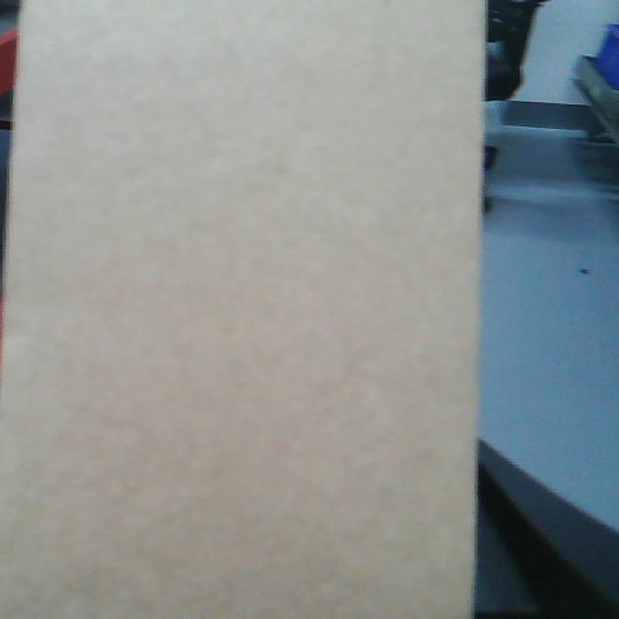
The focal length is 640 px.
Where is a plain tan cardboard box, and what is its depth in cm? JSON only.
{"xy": [236, 422], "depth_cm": 7.3}
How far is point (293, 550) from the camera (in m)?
0.072
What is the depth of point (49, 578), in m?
0.072
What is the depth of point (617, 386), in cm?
140.3
